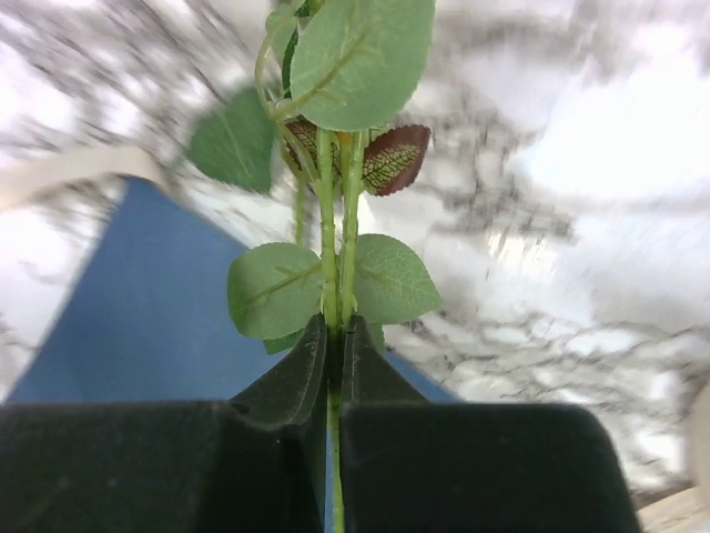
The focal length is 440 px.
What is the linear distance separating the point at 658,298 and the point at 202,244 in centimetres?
24.4

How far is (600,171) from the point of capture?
22.0cm

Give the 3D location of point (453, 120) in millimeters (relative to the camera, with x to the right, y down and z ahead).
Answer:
(49, -77, 226)

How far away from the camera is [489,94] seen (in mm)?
223

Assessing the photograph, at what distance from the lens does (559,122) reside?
22.0 centimetres

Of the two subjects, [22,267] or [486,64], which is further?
[22,267]

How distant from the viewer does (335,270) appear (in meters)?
0.14

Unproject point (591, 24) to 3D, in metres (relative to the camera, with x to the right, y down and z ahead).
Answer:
(0.117, -0.122, 0.215)

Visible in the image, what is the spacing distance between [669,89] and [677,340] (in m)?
0.13

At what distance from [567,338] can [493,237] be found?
6.6cm

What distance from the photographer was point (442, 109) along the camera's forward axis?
0.23m

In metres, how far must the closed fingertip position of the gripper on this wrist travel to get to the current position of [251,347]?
0.11

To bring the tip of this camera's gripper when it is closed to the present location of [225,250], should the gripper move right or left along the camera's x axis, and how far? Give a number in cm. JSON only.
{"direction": "left", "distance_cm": 6.8}

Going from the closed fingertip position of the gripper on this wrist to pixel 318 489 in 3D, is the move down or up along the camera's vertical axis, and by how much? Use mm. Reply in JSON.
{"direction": "down", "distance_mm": 20}

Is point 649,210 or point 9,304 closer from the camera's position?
point 649,210

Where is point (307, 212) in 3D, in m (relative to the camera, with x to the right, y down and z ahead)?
(-0.027, -0.030, 0.237)

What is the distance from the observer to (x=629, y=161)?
21.8 centimetres

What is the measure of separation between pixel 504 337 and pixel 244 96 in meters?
0.19

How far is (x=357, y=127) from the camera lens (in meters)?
0.10

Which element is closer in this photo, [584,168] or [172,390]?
[584,168]

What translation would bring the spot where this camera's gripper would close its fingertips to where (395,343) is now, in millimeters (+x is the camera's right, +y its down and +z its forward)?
(26, 21, 89)

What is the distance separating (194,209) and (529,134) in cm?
18.5

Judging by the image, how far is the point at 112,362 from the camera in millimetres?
255

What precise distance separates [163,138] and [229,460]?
24.4 cm

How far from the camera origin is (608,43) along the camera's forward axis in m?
0.21
